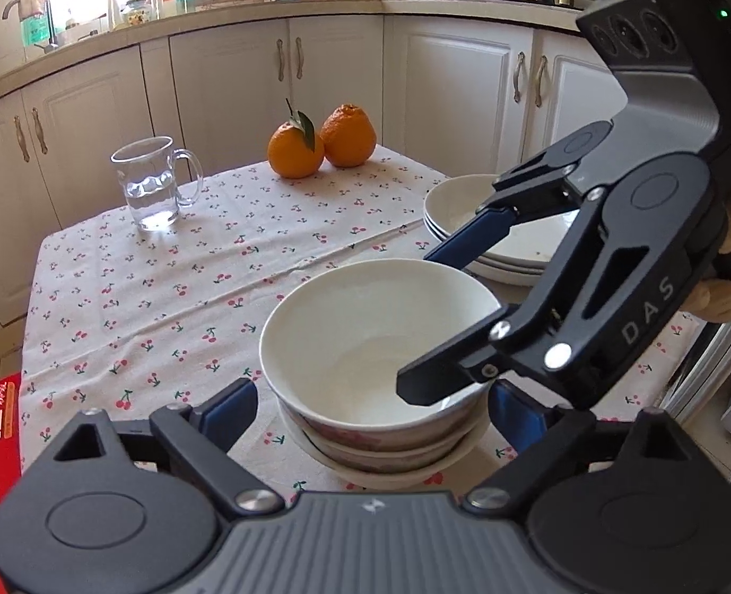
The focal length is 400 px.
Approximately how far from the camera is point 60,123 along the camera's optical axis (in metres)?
0.77

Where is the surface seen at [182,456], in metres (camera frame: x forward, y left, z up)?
(0.075, 0.040, -0.035)

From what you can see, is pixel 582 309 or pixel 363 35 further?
pixel 363 35

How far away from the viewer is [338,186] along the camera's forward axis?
504mm

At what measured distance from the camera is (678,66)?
0.282 ft

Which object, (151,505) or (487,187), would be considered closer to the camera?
(151,505)

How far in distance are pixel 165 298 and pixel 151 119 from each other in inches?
35.85

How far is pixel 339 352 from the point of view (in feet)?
0.66

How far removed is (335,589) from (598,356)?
0.249 feet

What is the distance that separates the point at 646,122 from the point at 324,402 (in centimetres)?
18.9

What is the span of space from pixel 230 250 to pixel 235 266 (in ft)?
0.10

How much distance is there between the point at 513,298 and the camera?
32.7 centimetres

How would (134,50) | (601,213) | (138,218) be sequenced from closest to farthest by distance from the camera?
(601,213)
(138,218)
(134,50)

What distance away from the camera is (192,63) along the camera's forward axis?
36.11 inches

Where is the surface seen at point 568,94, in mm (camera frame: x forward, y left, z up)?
(786, -499, 498)

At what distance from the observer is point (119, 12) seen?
3.085 ft

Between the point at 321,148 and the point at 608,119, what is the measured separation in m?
0.70

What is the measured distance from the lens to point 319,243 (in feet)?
1.30

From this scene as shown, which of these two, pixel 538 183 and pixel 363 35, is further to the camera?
pixel 363 35

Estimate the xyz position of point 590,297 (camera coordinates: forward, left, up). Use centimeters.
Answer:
(8.8, -5.6, 0.0)

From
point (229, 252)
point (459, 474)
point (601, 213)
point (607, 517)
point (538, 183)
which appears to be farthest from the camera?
point (229, 252)

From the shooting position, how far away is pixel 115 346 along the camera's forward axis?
0.921 ft

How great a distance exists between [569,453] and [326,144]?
526 millimetres
